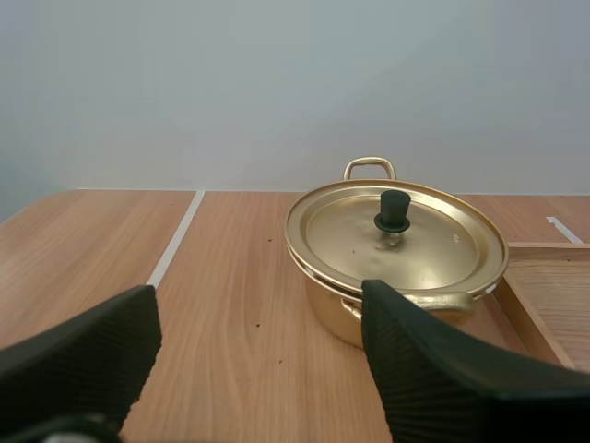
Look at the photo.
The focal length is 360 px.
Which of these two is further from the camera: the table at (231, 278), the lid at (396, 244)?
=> The table.
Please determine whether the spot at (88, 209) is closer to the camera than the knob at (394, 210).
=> No.
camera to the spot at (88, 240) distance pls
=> 40.2 centimeters.
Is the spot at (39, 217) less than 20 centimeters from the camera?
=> No.
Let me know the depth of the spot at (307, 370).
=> 26.0 centimeters.
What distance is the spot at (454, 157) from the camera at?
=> 46.9 centimeters.
